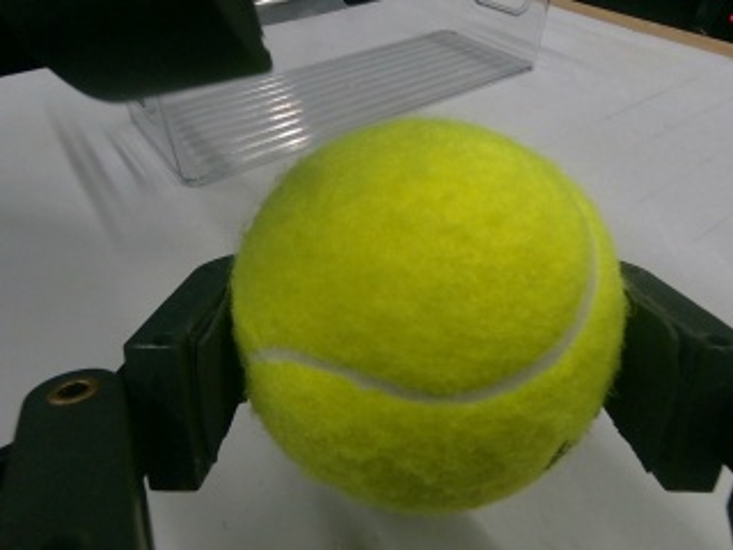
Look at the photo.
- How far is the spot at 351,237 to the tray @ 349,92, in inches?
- Roughly 11.0 inches in a straight line.
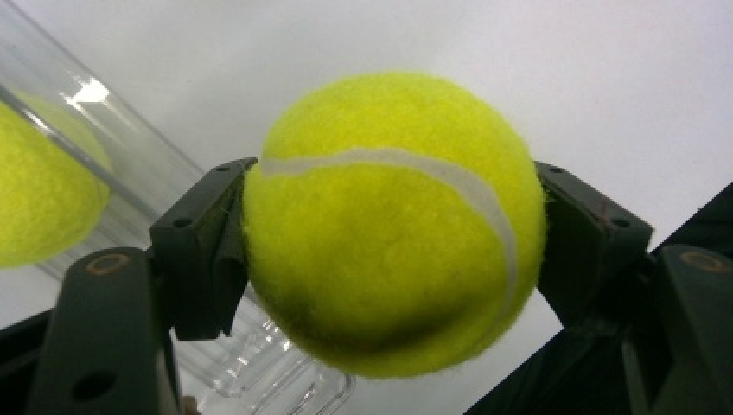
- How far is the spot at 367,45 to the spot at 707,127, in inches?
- Roughly 8.0 inches in a straight line.
